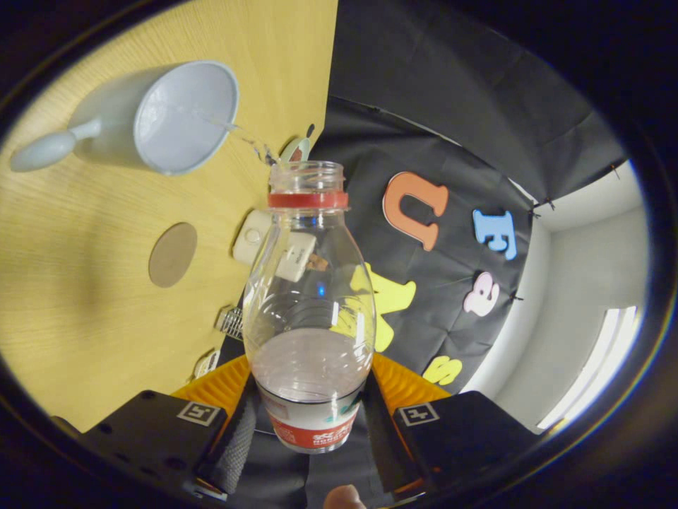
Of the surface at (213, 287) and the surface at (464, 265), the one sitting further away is the surface at (464, 265).
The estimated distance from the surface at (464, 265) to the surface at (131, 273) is 46.9 inches.
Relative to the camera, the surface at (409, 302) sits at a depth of 36.7 inches.
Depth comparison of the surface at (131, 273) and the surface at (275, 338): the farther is the surface at (131, 273).
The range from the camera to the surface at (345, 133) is 34.8 inches.
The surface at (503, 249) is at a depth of 43.5 inches.
